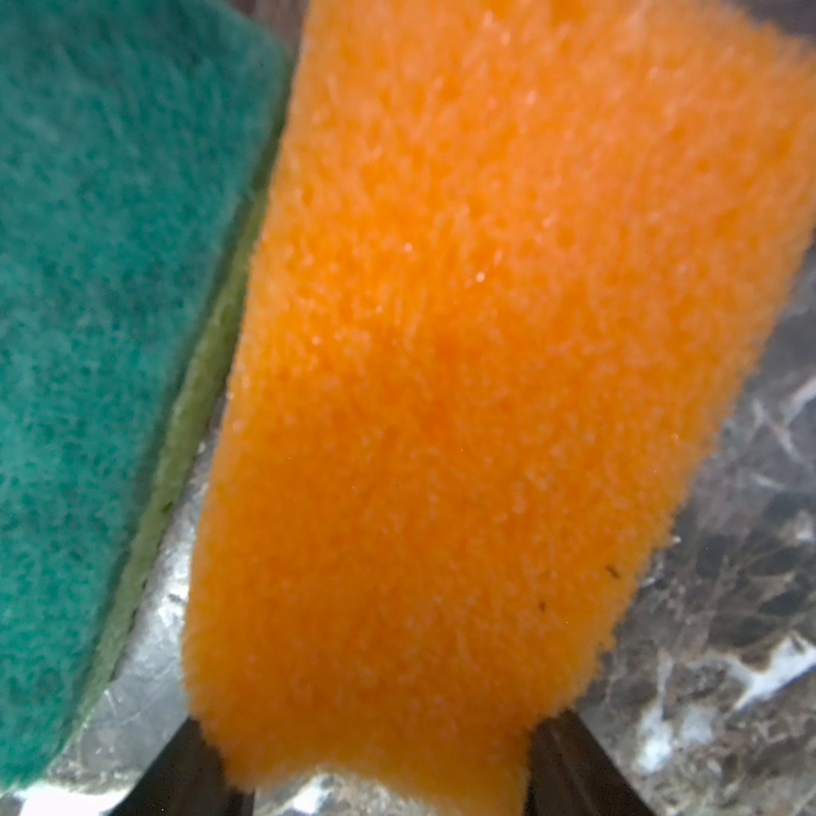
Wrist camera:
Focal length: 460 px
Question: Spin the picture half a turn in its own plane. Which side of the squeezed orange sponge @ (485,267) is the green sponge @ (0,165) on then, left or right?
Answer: Right.

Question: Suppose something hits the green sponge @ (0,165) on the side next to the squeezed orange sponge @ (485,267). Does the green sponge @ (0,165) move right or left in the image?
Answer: Left.

